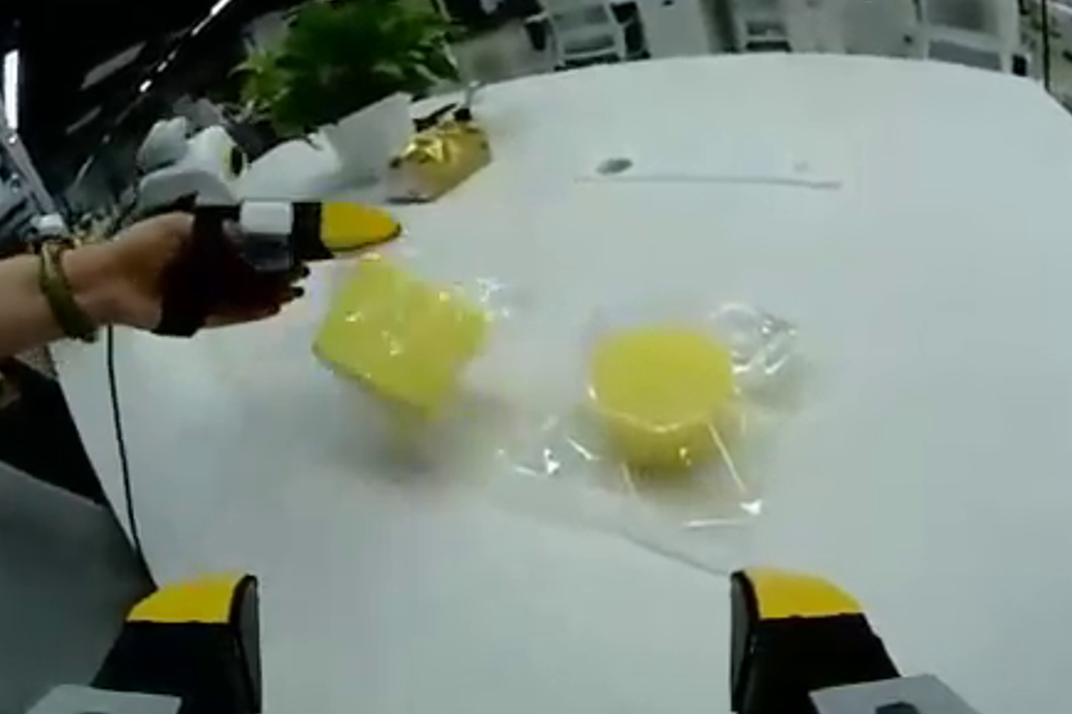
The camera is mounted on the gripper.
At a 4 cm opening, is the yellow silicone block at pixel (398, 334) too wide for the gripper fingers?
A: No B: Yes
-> B
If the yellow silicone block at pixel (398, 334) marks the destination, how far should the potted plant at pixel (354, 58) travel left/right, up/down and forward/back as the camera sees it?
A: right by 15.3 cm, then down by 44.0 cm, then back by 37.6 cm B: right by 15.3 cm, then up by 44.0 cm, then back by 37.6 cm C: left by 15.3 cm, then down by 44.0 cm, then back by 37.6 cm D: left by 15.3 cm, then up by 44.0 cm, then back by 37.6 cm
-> A
